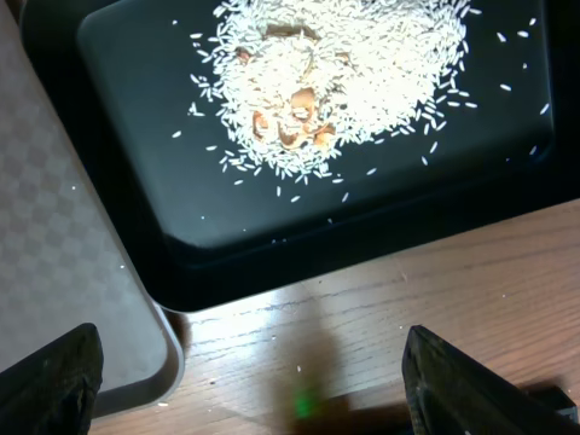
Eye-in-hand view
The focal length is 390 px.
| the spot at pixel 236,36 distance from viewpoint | 216 millimetres |
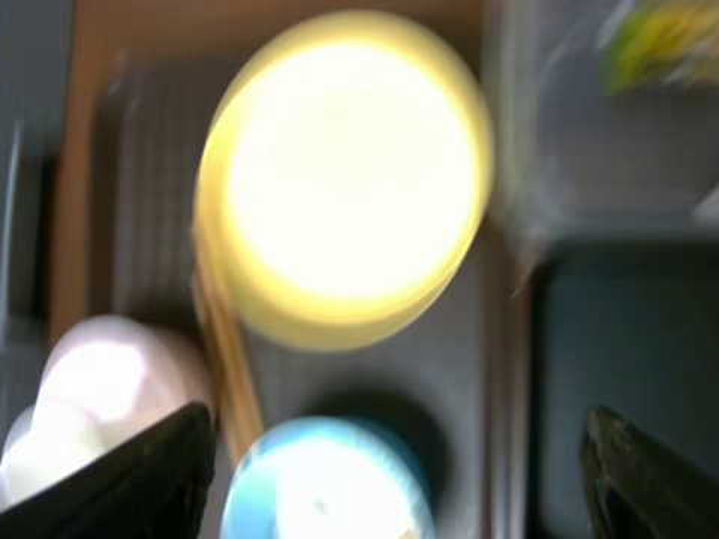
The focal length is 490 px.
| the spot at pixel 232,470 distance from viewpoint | 337 millimetres |
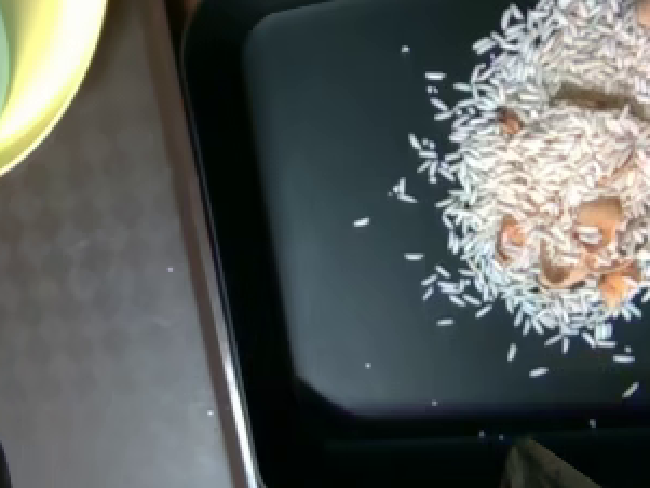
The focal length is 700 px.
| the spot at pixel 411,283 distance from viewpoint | 264 millimetres |
